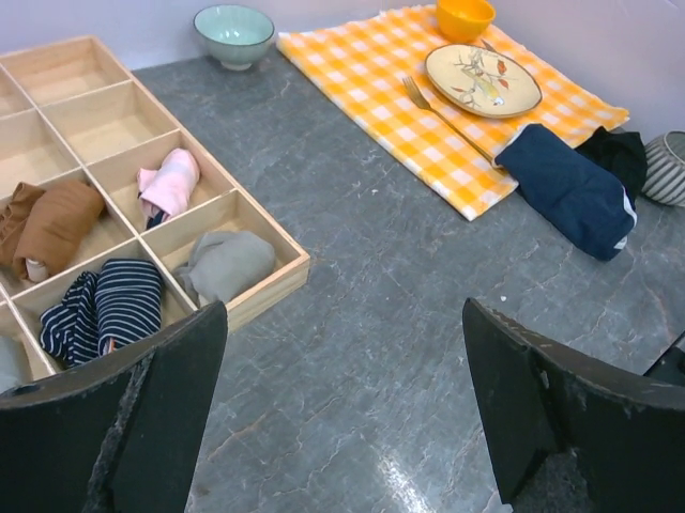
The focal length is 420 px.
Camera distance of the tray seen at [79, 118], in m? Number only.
0.492
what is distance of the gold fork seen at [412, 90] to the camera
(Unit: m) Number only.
0.666
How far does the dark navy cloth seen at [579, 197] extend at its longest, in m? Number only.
0.191
